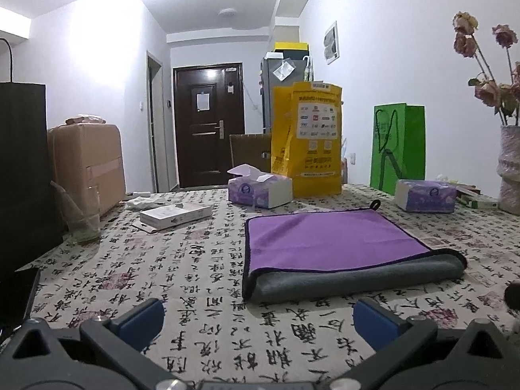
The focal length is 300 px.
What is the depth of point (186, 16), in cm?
337.0
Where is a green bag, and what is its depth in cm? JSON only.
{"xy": [399, 124], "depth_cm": 73.7}
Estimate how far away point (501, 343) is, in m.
0.062
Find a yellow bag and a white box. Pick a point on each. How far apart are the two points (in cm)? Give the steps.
Yellow bag: pixel (306, 126), depth ≈ 71.3 cm
White box: pixel (166, 216), depth ≈ 57.5 cm
Offset in the image plane ≈ 38.0 cm
Depth offset = 71.3 − 57.5 = 13.8 cm
Total distance = √(offset in the image plane² + depth offset²) = √(38.0² + 13.8²) = 40.4 cm
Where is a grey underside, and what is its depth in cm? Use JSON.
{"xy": [275, 286], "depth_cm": 31.5}
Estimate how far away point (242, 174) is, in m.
0.705
